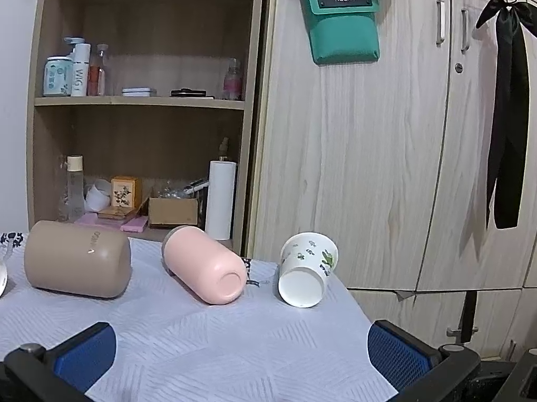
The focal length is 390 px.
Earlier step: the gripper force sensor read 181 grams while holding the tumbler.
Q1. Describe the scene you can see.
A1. Several drink containers lie tipped over on a table with a pale bluish cover. Behind it are open shelves holding bottles and small boxes, next to light wood-grain cabinet doors. Your two dark gripper fingers with blue pads show at the bottom corners.

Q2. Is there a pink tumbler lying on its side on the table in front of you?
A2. Yes, a pink tumbler is lying on its side on the table.

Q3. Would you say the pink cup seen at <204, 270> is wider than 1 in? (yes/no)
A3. yes

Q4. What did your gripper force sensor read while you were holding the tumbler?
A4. It read 181 grams.

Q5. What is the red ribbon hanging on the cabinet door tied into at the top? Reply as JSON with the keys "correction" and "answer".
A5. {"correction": "The ribbon is black, not red.", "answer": "a bow"}

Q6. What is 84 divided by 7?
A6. It's 12.

